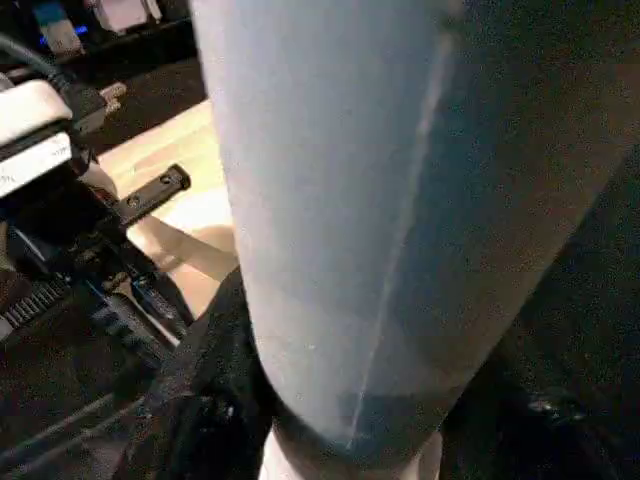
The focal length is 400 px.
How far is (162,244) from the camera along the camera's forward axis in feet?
1.065

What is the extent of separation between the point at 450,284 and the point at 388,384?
2.4 cm

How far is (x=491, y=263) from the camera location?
49mm

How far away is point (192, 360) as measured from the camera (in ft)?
0.252

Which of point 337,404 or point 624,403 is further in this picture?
point 624,403

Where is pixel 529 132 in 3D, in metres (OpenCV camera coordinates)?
(0.020, -0.011, 0.038)

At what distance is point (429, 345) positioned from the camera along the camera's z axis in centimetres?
5.9

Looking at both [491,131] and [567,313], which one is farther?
[567,313]

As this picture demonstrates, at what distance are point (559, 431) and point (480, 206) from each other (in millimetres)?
48

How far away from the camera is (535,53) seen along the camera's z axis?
3.3cm

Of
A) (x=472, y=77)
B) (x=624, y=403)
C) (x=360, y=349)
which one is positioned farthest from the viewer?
(x=624, y=403)

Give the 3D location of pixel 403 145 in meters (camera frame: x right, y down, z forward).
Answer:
(0.008, -0.010, 0.039)

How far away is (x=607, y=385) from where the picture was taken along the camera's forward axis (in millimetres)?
167

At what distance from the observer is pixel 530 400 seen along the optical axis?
0.236ft

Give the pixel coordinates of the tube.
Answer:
[380, 201]

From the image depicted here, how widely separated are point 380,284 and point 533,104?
1.03 inches

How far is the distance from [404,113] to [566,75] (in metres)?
0.015

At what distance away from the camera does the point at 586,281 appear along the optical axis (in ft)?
0.681
